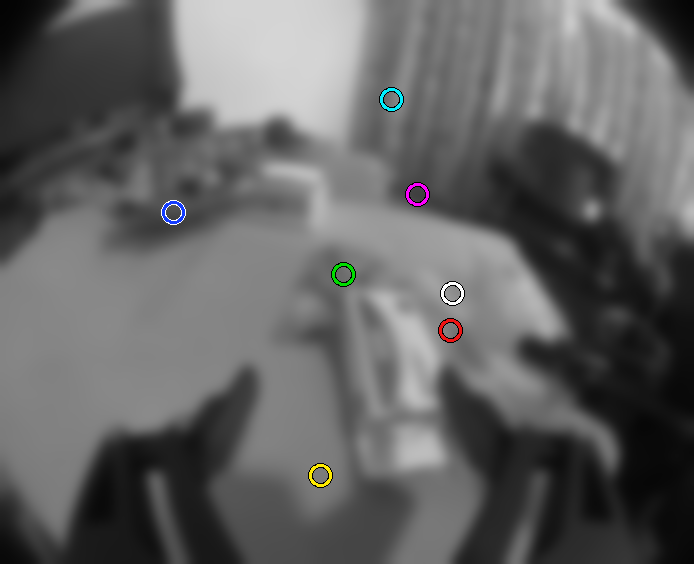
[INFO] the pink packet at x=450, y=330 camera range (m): 0.203
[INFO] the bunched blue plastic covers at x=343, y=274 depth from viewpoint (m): 0.228
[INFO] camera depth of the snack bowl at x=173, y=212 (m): 0.291
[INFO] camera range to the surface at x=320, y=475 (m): 0.138
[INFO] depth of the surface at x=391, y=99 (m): 1.717
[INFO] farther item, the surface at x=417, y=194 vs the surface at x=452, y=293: surface at x=417, y=194
